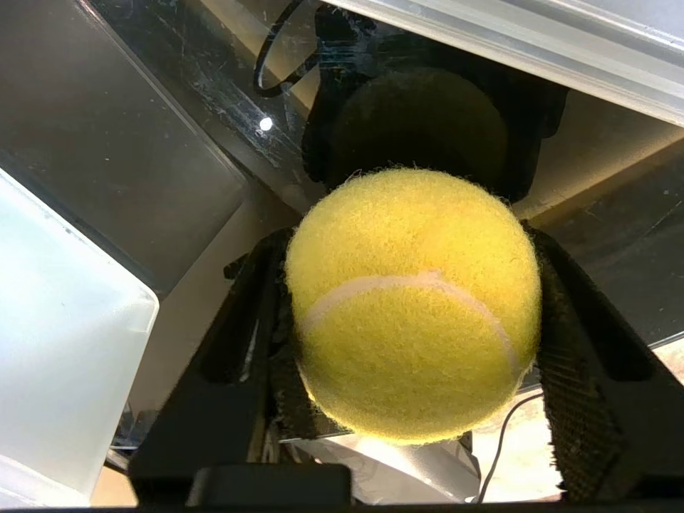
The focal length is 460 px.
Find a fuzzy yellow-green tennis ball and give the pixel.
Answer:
(412,306)

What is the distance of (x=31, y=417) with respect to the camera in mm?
130

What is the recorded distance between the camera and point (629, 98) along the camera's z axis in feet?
0.30

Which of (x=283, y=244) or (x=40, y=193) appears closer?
(x=283, y=244)

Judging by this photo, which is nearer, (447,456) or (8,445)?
(8,445)

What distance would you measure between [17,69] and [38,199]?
40 millimetres

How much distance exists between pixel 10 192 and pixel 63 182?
1.5cm

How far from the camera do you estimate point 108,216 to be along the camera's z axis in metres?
0.16

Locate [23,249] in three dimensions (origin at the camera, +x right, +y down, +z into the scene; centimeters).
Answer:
(-9.9, -0.2, 14.6)

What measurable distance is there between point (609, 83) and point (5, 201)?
169 millimetres

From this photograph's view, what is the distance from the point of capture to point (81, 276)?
15.8 cm

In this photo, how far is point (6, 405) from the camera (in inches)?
4.98

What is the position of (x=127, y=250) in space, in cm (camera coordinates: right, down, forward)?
(-7.6, -0.2, 16.5)

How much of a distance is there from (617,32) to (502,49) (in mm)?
26

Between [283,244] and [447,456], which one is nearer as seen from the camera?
[283,244]

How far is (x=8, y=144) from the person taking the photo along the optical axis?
0.14 metres

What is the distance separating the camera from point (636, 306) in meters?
0.15

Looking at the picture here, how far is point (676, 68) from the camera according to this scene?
93 millimetres
